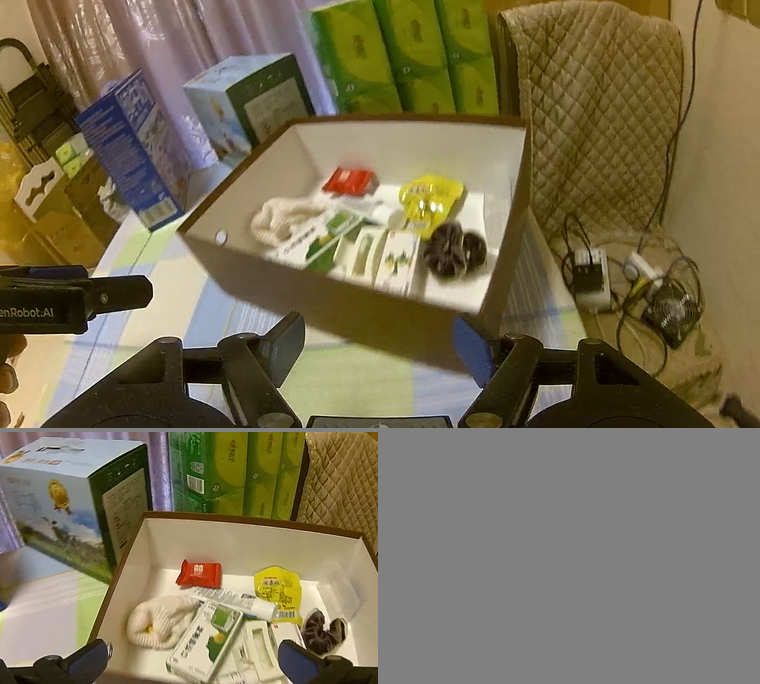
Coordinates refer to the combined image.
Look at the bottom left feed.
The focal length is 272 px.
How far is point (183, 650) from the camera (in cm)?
32.2
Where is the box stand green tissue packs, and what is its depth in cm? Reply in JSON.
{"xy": [236, 459], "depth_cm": 35.5}
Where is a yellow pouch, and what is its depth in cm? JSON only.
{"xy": [277, 587], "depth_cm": 40.0}
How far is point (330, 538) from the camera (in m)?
0.366
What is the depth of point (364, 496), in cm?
64.3
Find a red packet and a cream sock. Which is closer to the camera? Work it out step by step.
Red packet: at (199, 574), depth ≈ 41.2 cm
Cream sock: at (160, 622), depth ≈ 33.3 cm
Comparison: 33.3 < 41.2
Answer: cream sock
